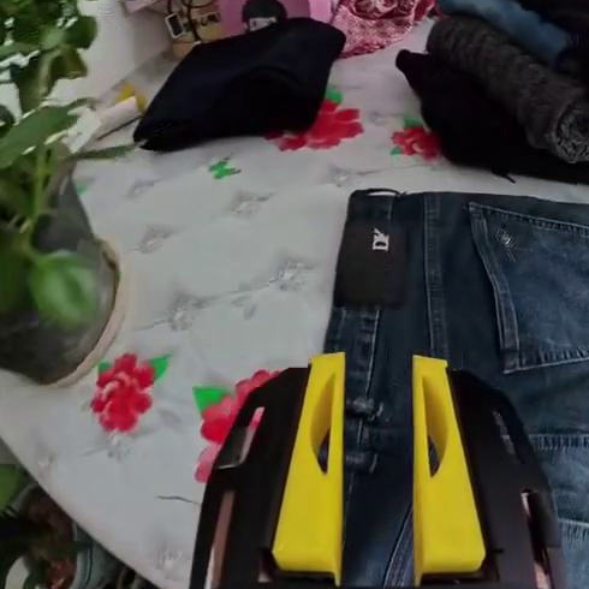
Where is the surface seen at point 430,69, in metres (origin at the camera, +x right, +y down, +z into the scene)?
(0.167, -0.330, 0.404)

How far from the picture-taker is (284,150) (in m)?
0.45

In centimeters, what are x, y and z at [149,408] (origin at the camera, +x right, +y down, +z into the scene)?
(-14.3, 10.0, 30.4)

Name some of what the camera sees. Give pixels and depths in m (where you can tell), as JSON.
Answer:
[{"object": "flowered bedspread", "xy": [227, 251], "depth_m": 0.378}, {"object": "jeans", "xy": [576, 362]}, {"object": "black folded garment", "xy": [239, 79], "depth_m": 0.408}]

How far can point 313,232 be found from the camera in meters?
0.36

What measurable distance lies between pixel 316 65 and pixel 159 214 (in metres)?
0.31

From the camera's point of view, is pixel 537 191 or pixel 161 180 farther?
pixel 161 180

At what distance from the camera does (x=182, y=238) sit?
40.7cm

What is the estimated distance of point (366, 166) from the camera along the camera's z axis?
0.40 m

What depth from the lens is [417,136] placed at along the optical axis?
0.42m

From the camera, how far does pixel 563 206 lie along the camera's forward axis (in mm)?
322

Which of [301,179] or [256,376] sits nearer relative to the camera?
[256,376]

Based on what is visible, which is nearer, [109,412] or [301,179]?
[109,412]

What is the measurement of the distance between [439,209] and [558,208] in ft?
0.51

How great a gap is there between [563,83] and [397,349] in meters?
0.31

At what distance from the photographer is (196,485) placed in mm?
254

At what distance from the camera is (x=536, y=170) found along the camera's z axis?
1.123 feet

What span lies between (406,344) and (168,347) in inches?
9.15
